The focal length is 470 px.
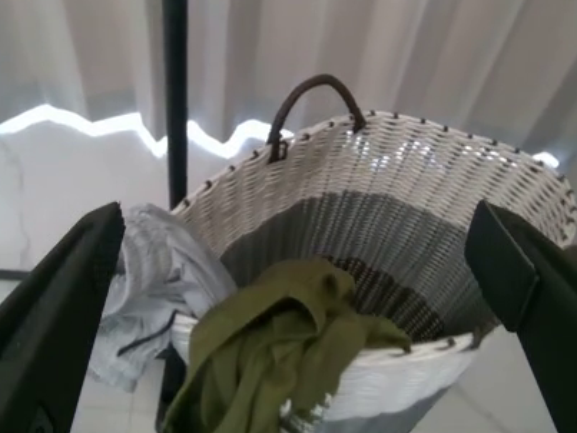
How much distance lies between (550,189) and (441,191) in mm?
139

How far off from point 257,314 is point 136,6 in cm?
94.8

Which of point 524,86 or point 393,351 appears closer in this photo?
point 393,351

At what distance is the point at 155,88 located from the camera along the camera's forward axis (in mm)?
1148

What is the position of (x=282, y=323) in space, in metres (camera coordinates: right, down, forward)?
(-0.005, 0.077, 0.330)

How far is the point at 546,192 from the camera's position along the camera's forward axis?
628 millimetres

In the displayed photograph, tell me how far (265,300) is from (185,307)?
0.280ft

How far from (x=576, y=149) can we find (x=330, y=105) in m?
0.63

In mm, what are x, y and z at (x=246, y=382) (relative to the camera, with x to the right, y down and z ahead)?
(-30, 116, 319)

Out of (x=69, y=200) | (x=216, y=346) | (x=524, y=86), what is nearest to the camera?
(x=216, y=346)

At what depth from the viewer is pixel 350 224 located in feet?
2.51

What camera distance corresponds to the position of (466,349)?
0.39 meters

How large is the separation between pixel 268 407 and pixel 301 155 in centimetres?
34.3

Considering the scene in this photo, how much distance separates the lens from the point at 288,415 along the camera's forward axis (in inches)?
12.75

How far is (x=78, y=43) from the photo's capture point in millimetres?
1089

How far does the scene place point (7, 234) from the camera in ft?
3.12

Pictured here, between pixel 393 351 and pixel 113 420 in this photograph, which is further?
pixel 113 420

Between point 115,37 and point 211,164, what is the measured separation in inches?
15.09

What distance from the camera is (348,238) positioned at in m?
0.79

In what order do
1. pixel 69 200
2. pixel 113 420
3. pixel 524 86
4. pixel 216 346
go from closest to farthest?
pixel 216 346 < pixel 113 420 < pixel 69 200 < pixel 524 86

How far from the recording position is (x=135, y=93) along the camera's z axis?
1211mm

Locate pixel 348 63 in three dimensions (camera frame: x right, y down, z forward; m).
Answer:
(0.147, -0.382, 1.175)

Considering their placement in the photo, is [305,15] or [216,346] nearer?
[216,346]
